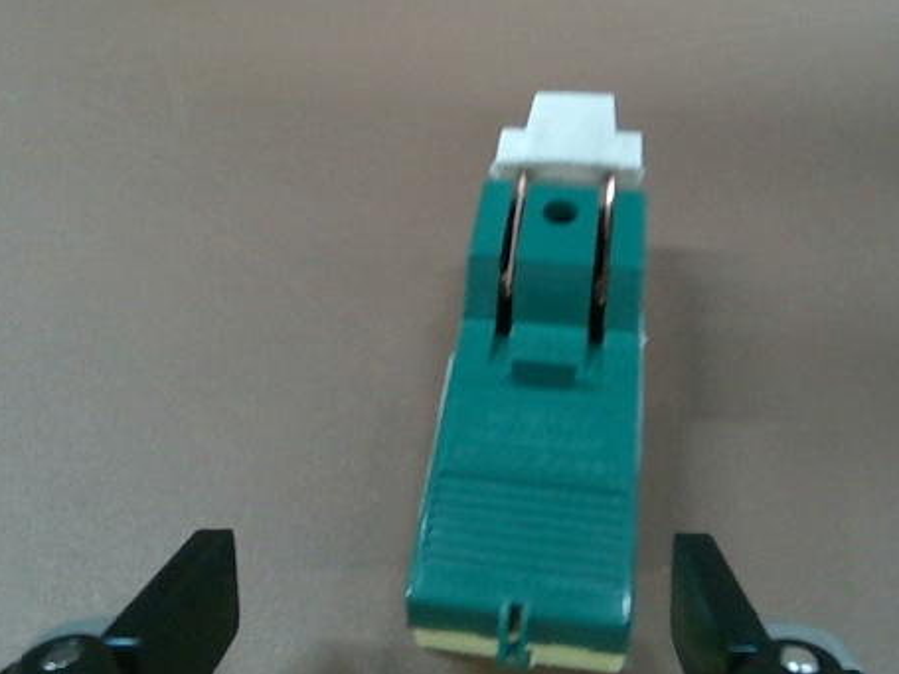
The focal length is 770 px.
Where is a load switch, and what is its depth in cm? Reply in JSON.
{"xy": [546, 439], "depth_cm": 16.2}
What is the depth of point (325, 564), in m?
0.176
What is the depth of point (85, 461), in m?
0.195
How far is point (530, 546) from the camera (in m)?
0.147
